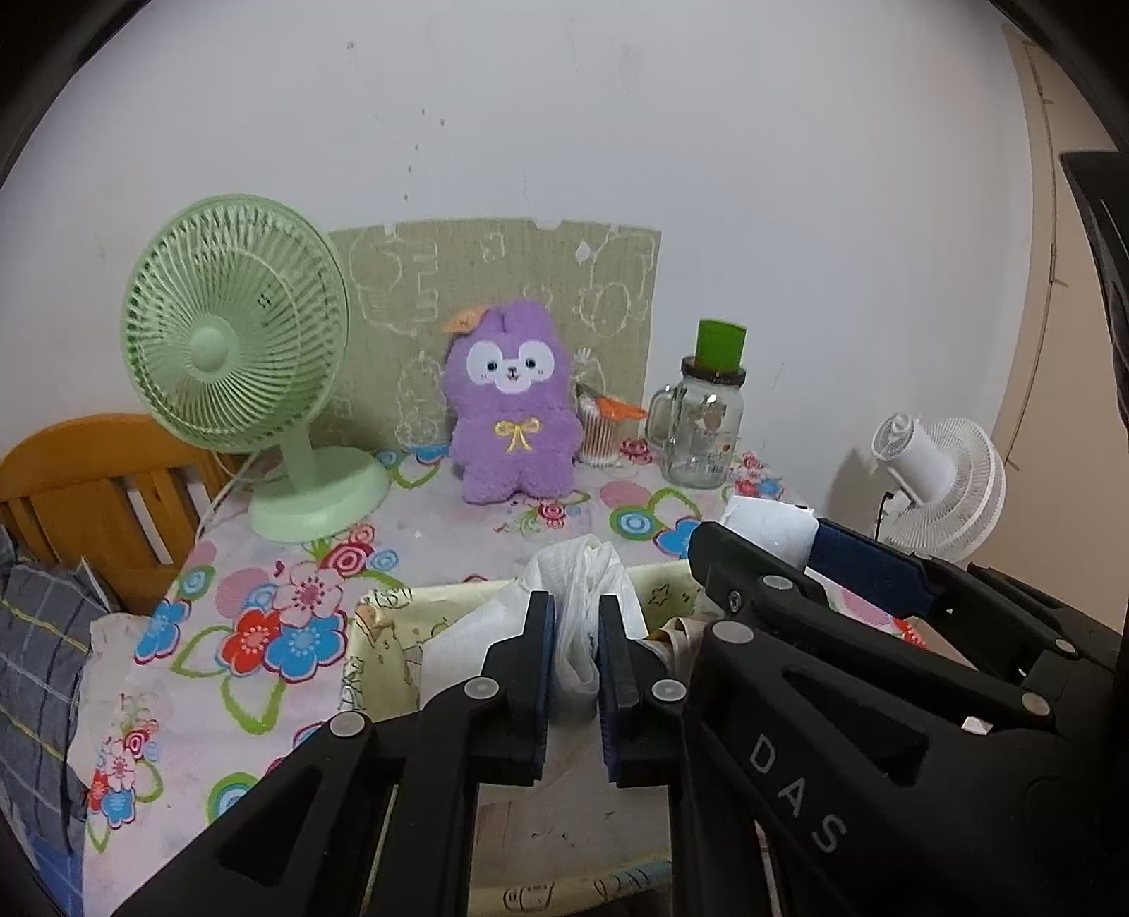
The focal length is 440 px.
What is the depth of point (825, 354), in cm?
58.7
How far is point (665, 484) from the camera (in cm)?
48.8
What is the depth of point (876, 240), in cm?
48.6
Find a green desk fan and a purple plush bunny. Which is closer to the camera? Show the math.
Green desk fan: at (237, 307), depth ≈ 21.3 cm
Purple plush bunny: at (507, 377), depth ≈ 41.9 cm
Comparison: 21.3 < 41.9
Closer to the camera: green desk fan
